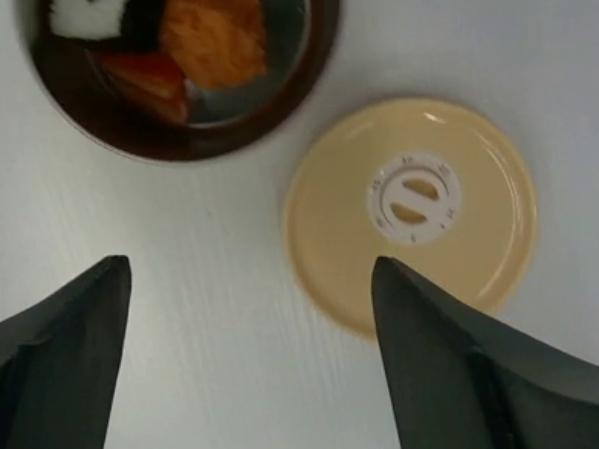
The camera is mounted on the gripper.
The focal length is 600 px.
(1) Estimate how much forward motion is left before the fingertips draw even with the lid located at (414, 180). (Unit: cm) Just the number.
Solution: 9.6
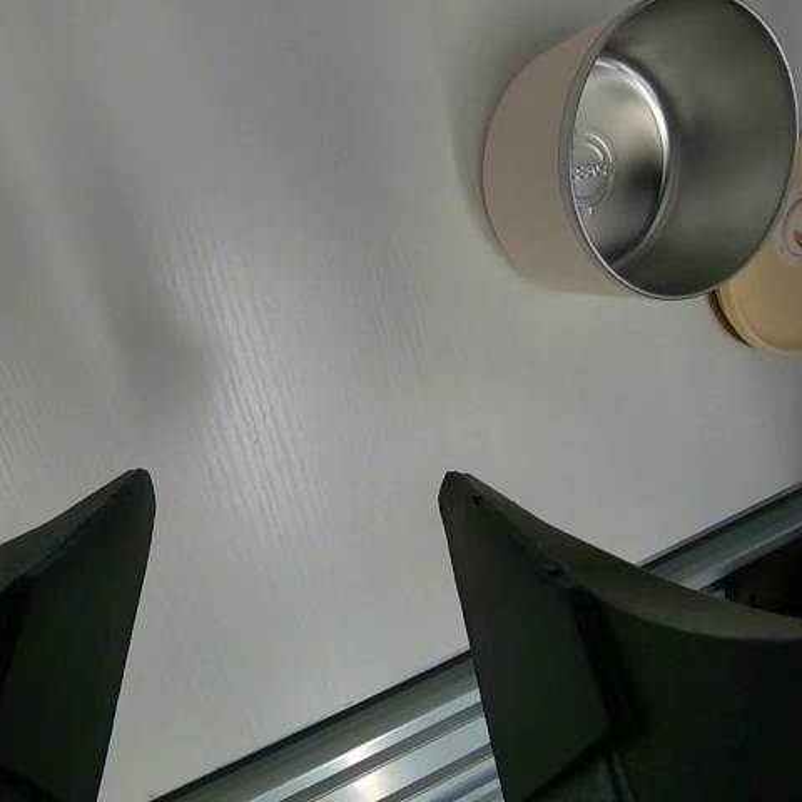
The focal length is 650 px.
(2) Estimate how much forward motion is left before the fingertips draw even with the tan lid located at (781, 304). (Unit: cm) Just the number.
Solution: 19.0
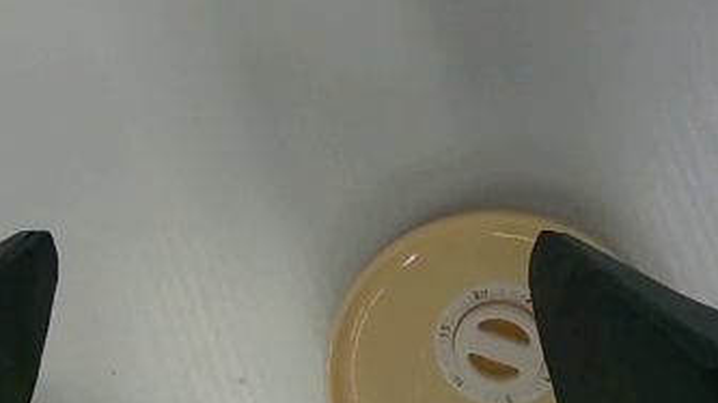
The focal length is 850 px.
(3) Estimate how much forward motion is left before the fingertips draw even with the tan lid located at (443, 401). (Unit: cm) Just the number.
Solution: 3.5
